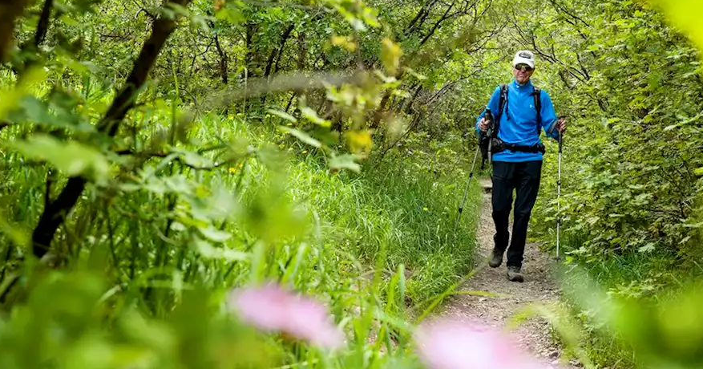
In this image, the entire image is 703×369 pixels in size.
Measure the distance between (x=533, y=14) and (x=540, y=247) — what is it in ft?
11.5

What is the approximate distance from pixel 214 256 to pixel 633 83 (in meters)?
5.10

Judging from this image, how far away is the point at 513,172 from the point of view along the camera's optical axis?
653cm

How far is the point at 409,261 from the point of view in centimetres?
579

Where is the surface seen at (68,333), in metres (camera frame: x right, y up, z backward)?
(-0.27, -0.14, -0.59)

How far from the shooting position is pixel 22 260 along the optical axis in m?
1.52

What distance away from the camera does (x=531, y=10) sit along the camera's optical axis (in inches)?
358

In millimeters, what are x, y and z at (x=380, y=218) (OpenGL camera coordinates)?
(266, -311, -5693)

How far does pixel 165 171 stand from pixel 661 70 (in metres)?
4.05

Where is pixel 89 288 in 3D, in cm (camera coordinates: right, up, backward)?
(-23, -9, -55)

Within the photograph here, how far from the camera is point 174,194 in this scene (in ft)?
4.92

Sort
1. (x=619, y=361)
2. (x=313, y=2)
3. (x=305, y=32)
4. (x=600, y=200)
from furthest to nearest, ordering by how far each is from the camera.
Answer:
(x=305, y=32)
(x=600, y=200)
(x=619, y=361)
(x=313, y=2)

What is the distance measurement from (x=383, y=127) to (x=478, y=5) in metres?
2.08

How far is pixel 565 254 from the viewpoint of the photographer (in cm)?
679

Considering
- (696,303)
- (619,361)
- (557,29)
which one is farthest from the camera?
(557,29)

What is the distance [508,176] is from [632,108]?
139cm

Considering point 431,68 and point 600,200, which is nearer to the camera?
point 600,200

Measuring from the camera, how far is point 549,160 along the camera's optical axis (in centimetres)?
1122

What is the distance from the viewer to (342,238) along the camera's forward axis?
471 cm

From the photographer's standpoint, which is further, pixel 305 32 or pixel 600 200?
pixel 305 32

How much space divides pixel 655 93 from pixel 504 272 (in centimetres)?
263

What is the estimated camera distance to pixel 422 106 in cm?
874
